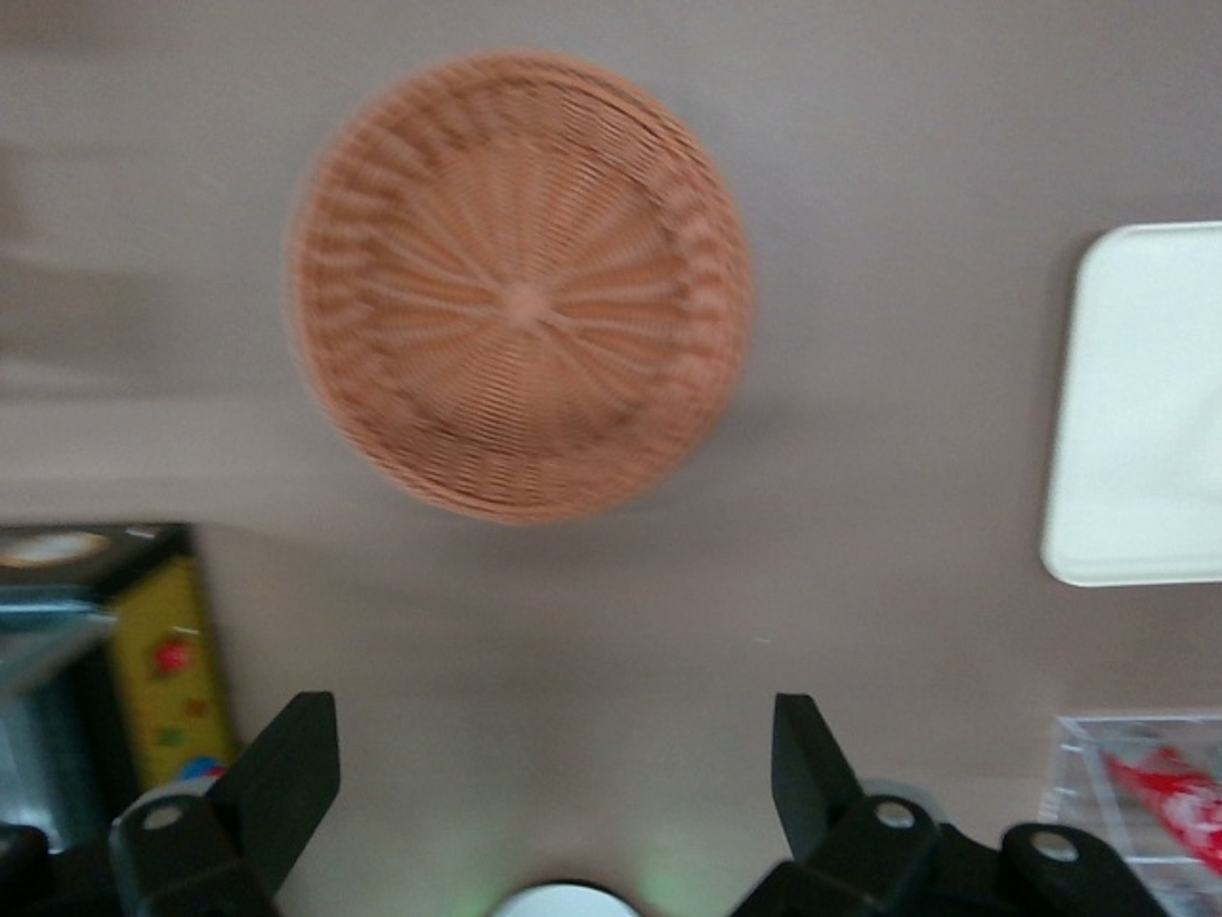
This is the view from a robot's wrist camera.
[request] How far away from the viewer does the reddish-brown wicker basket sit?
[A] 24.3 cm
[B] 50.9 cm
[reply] B
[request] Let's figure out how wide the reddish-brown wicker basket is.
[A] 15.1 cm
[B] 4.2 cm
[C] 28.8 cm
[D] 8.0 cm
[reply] C
